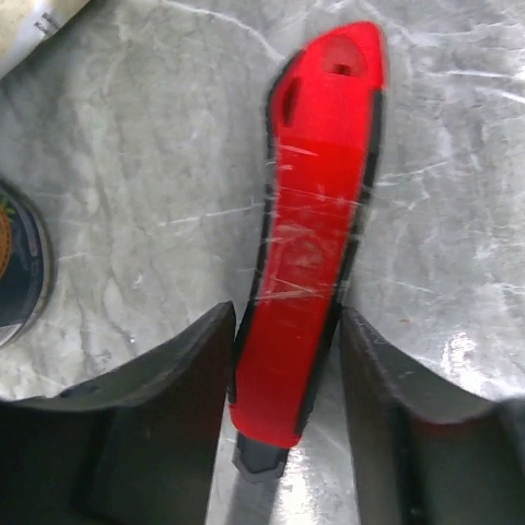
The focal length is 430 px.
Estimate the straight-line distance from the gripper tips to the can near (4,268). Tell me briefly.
That's about 96 mm.

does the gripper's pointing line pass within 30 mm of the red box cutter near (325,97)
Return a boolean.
False

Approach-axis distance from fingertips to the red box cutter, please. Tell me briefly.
That'd be 39 mm.

